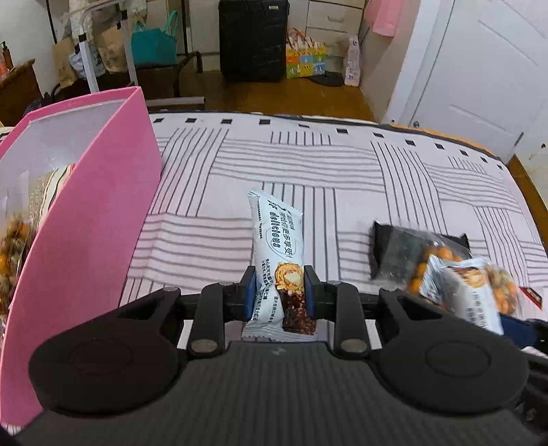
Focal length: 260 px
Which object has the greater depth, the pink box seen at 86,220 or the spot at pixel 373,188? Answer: As for the pink box seen at 86,220 and the spot at pixel 373,188, the farther away is the spot at pixel 373,188.
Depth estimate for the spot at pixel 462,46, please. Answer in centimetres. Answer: The distance between the lens and the spot at pixel 462,46 is 71.6 cm.
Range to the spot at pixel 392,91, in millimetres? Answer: Seen from the camera, the spot at pixel 392,91 lies at a depth of 1014 mm.
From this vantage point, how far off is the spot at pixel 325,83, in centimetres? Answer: The camera is separated from the spot at pixel 325,83 by 138.9 cm.
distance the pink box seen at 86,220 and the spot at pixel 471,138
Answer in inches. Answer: Going straight from the pink box seen at 86,220 to the spot at pixel 471,138 covers 63.0 in.
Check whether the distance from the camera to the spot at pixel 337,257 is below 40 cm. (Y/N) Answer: Y
